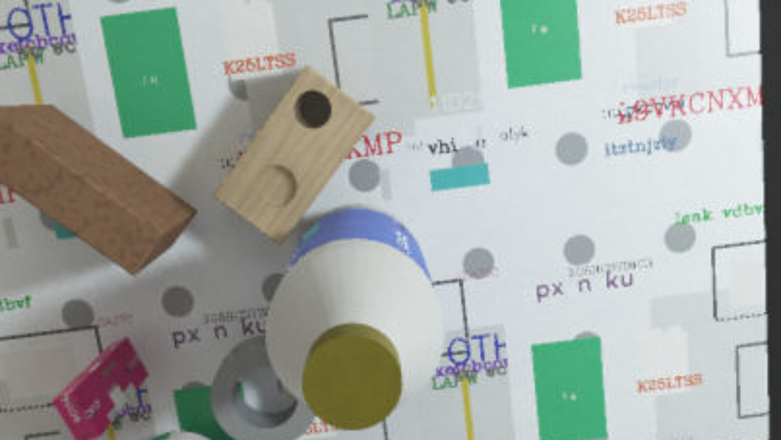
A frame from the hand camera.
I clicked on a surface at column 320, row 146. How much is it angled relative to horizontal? about 0°
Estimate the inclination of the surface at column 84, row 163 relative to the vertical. about 1°
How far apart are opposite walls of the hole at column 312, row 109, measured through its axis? about 0.7 inches
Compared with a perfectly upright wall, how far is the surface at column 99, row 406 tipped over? about 0°
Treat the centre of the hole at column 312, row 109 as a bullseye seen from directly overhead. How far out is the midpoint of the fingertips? about 3.3 inches
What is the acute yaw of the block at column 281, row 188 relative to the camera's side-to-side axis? about 53°
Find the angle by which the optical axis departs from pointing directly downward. about 9°
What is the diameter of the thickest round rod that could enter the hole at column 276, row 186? about 0.7 inches
